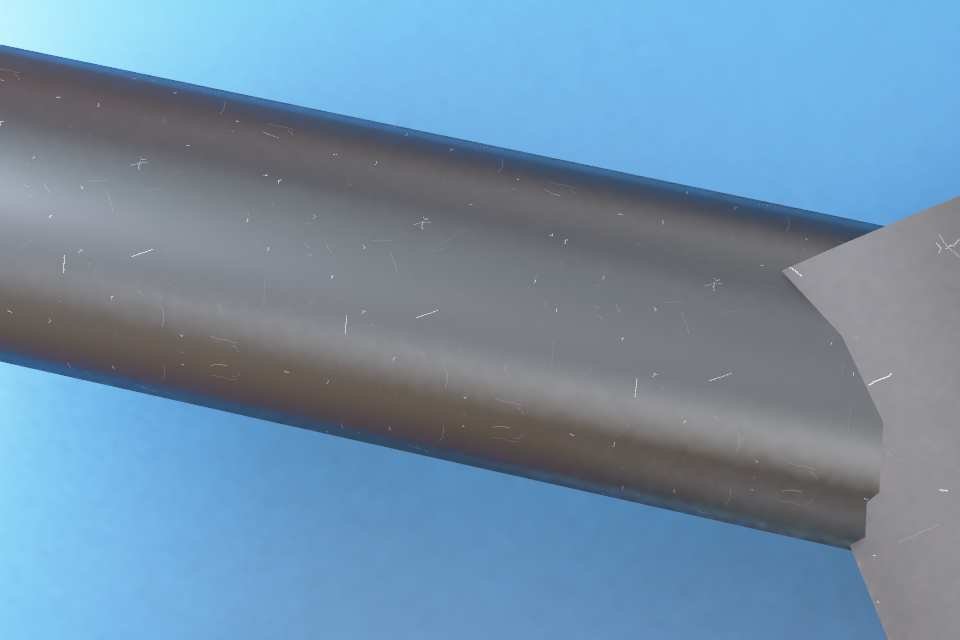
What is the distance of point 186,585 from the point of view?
0.88 meters

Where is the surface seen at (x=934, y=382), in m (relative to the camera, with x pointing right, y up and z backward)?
(0.086, -0.012, -0.548)

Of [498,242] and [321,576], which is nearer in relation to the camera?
[498,242]

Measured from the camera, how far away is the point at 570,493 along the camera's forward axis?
0.88m

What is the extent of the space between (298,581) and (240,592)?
0.059ft

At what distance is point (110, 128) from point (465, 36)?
31.6 centimetres

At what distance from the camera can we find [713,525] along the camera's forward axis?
881 millimetres

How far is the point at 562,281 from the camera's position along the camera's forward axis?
56.6 centimetres

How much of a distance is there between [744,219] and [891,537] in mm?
69

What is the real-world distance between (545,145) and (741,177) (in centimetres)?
6.1

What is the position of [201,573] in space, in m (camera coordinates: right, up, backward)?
(-0.085, -0.077, -0.882)

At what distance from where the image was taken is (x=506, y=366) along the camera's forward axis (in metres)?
0.57

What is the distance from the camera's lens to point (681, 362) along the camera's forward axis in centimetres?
56.2

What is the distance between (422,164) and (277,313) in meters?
0.04

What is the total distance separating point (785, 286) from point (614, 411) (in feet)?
0.14

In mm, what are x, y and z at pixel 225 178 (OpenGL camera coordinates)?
(-51, 28, -579)

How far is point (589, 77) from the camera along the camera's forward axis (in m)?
0.89

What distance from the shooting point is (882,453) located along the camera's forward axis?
55.8 centimetres

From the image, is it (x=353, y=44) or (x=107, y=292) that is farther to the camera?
(x=353, y=44)

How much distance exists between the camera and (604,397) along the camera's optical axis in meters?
0.57
